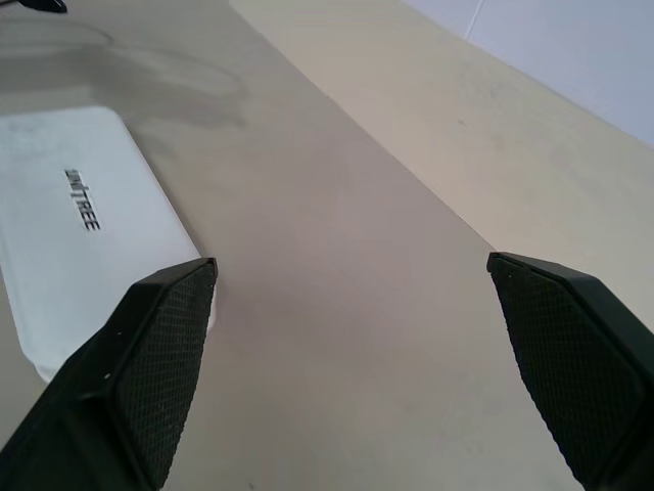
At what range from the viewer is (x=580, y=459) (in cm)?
6.8

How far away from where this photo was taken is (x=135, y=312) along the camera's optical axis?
6.8 cm

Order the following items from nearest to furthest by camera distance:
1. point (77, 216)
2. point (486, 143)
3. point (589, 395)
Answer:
point (589, 395) → point (77, 216) → point (486, 143)

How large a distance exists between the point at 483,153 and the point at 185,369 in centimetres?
42.1

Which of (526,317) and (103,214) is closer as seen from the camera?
(526,317)

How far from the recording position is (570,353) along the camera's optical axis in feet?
0.230

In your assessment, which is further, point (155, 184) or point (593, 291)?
point (155, 184)

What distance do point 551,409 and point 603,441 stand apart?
0.013 meters

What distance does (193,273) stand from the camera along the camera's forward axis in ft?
0.284

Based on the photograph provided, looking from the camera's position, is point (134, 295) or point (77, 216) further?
point (77, 216)

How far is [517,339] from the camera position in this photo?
89 mm

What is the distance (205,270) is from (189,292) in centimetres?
1.2

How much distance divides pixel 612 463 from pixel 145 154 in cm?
31.6

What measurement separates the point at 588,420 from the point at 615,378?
0.011 metres

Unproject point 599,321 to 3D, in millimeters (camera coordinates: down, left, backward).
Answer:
(12, -45, -65)

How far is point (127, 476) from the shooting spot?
0.202 feet

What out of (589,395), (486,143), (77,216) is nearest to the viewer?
(589,395)

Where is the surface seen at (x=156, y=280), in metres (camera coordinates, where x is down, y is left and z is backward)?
(0.007, 0.032, -0.077)

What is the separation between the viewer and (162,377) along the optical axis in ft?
0.227

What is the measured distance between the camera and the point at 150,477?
6.5cm

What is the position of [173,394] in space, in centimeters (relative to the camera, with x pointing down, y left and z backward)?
(2.7, 2.7, -7.3)

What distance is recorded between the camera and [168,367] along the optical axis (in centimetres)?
7.1

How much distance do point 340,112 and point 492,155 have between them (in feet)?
0.553
